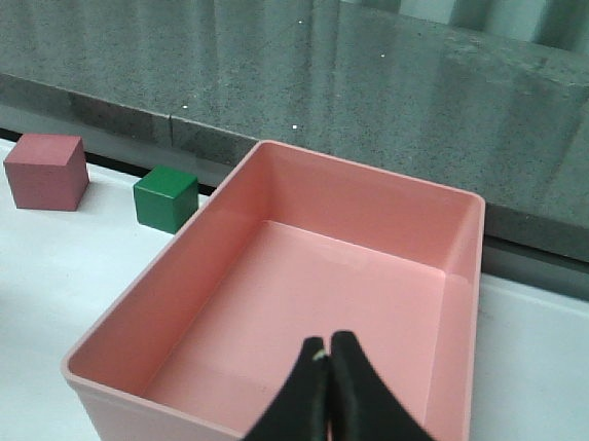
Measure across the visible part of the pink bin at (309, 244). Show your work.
Actual size ≈ 25.2 cm
Edge pixels: (114, 303), (474, 329)
Size in pixels = √((474 - 114)² + (329 - 303)²) = 361 px
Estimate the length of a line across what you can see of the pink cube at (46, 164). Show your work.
Actual size ≈ 8.1 cm
Edge pixels: (45, 209), (48, 135)
Size in pixels = √((48 - 45)² + (209 - 135)²) = 74 px
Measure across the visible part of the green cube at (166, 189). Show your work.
Actual size ≈ 6.7 cm
Edge pixels: (157, 228), (172, 168)
Size in pixels = √((172 - 157)² + (228 - 168)²) = 62 px
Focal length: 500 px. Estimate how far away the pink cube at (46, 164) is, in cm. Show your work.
Distance = focal length × actual size / size in pixels = 500 × 8.1 / 74 = 54.7 cm
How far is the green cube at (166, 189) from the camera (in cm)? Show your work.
Distance = focal length × actual size / size in pixels = 500 × 6.7 / 62 = 54.0 cm
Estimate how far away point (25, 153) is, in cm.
52.9
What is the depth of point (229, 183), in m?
0.466
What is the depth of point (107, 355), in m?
0.335
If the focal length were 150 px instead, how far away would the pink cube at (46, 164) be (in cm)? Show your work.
Distance = focal length × actual size / size in pixels = 150 × 8.1 / 74 = 16.4 cm
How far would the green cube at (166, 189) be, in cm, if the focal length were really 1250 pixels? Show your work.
Distance = focal length × actual size / size in pixels = 1250 × 6.7 / 62 = 135.1 cm
